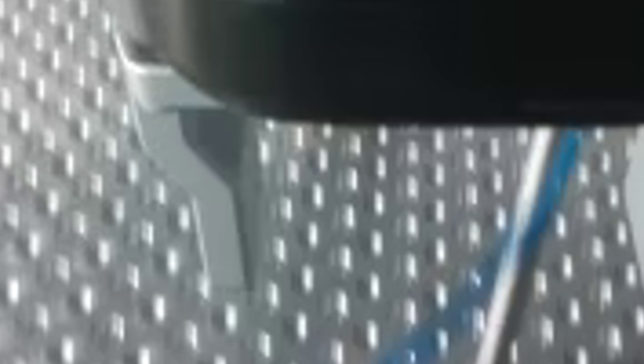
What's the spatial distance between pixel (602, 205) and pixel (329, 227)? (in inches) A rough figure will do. 4
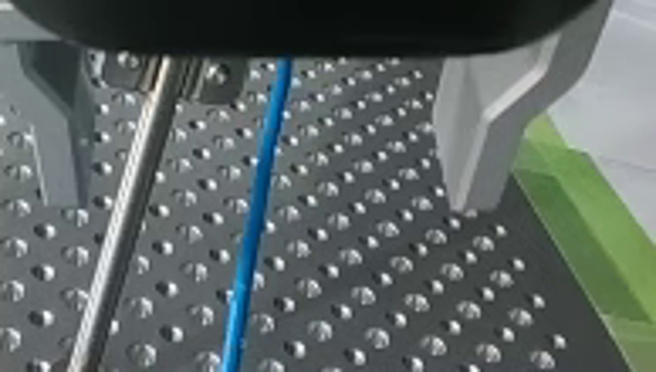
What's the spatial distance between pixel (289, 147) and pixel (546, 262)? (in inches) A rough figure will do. 4
